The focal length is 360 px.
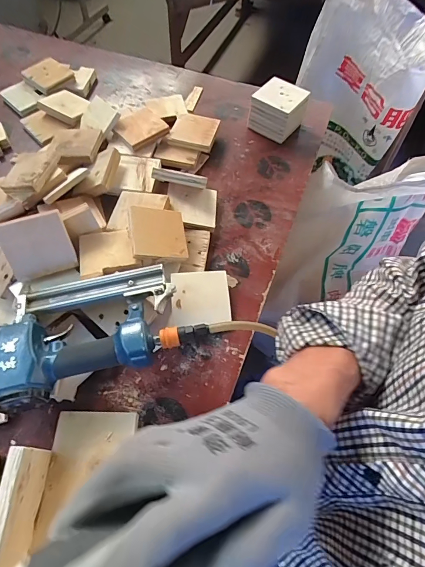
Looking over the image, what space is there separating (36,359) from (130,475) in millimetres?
290

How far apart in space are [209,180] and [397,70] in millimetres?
606

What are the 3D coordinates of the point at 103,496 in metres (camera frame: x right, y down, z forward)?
(-0.061, 0.119, 0.200)

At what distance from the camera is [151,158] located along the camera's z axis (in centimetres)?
68.3

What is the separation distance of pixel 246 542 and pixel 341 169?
4.091 ft

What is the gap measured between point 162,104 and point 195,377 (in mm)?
585

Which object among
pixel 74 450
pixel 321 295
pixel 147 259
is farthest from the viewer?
pixel 321 295

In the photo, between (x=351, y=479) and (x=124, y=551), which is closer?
(x=124, y=551)

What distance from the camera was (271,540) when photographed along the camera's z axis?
0.193 m

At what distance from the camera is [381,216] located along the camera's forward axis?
82.9cm

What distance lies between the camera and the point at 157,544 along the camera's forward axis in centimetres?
17.3

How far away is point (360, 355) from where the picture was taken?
0.296 metres

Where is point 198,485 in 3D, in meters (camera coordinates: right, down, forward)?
(-0.008, 0.110, 0.193)

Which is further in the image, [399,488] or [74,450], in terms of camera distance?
[74,450]

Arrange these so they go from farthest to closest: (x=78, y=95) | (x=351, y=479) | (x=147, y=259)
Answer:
(x=78, y=95) > (x=147, y=259) > (x=351, y=479)

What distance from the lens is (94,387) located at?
50.9cm

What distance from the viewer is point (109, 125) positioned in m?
0.710

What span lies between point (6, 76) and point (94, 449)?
85.9 cm

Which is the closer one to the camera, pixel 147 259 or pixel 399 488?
pixel 399 488

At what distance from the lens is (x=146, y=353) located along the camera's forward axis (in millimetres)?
440

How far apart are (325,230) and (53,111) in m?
0.670

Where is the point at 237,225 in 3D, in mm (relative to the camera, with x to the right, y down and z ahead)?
(46, -107, 656)

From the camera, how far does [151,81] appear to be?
846mm
